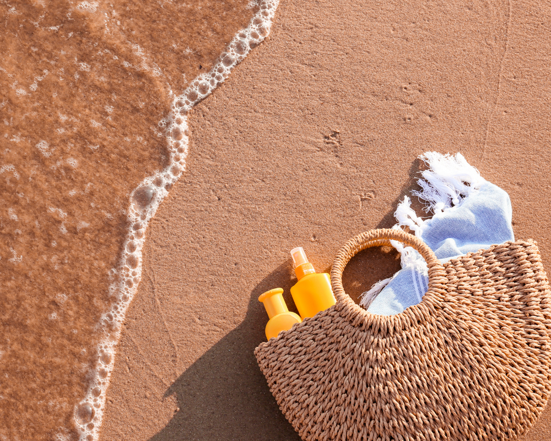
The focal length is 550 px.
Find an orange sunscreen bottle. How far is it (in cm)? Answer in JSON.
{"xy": [310, 286], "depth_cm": 78.8}
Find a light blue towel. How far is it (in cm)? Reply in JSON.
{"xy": [446, 229], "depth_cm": 80.9}
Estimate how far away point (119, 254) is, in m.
0.87
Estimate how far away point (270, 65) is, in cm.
89.2
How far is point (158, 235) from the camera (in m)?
0.87
